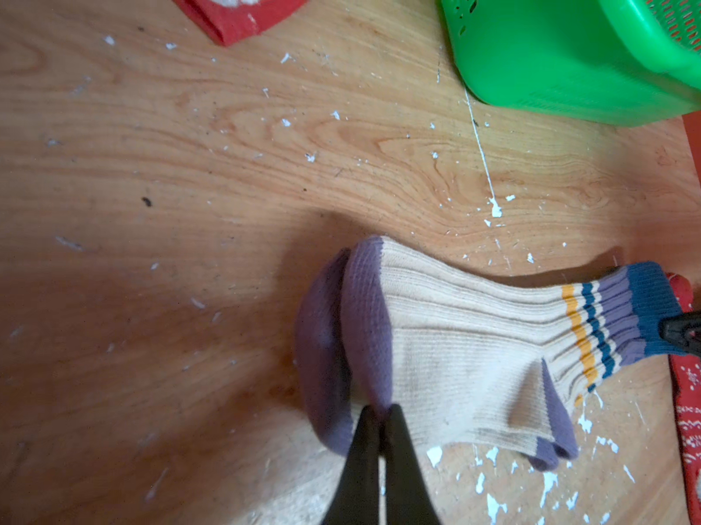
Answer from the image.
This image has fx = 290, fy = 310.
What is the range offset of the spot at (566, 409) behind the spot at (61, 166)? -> About 6.4 centimetres.
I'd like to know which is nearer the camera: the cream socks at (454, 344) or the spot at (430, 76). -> The cream socks at (454, 344) are the nearer one.
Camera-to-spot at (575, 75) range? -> Looks like 14.8 centimetres.
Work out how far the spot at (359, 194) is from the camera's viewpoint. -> It's about 14.6 centimetres away.
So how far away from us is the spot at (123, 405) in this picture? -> I'd estimate 9.9 centimetres.
